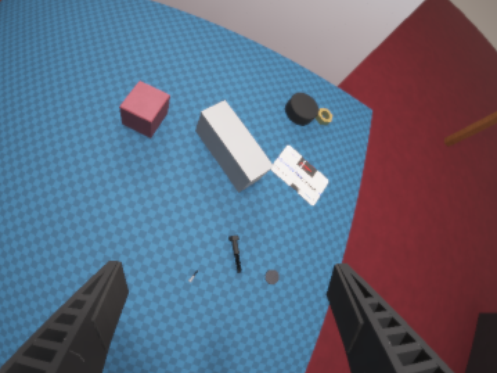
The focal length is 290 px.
right of the claw: the card @ <299, 175>?
yes
Still short of the coin @ <272, 276> after the jaws advance 8 cm straight ahead?
yes
Forward gap along the gripper's axis between gripper tips and the nut @ <326, 114>? Roughly is fine.
approx. 40 cm
